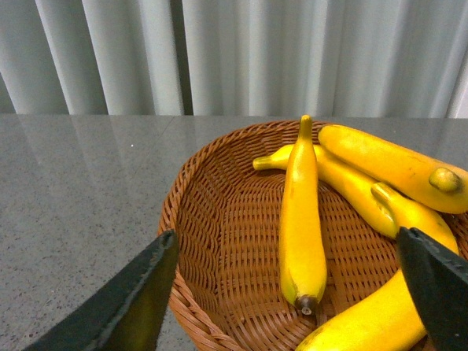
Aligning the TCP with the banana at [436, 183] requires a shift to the right.
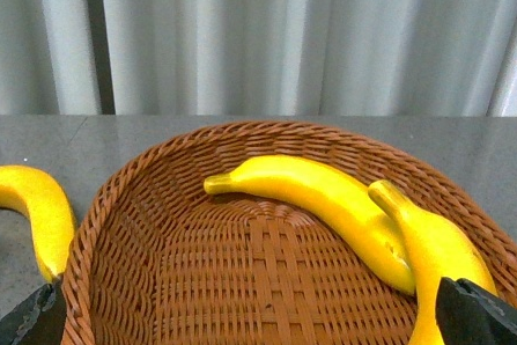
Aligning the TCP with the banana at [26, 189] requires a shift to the left.
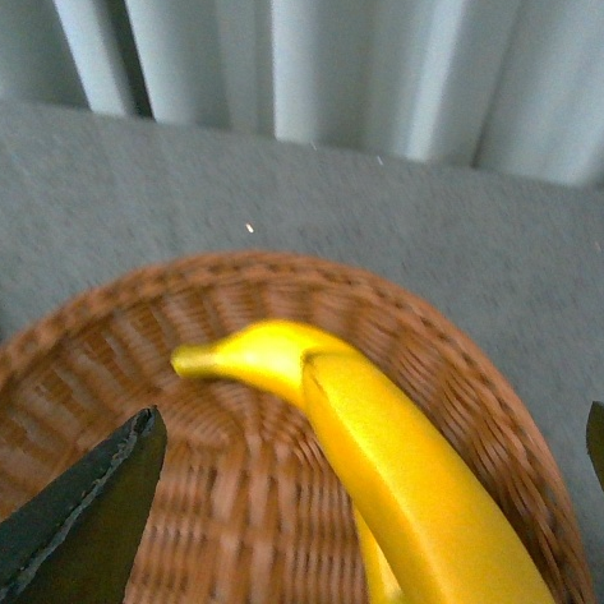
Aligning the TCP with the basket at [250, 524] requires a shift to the left.
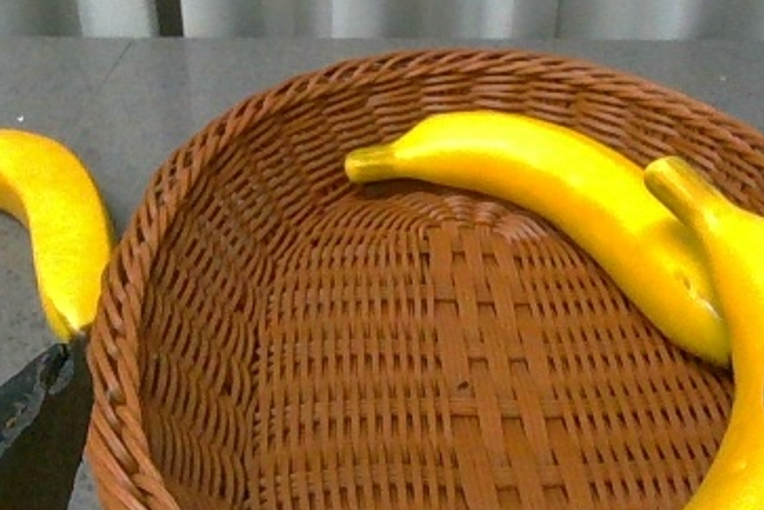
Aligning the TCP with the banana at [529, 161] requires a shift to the right.
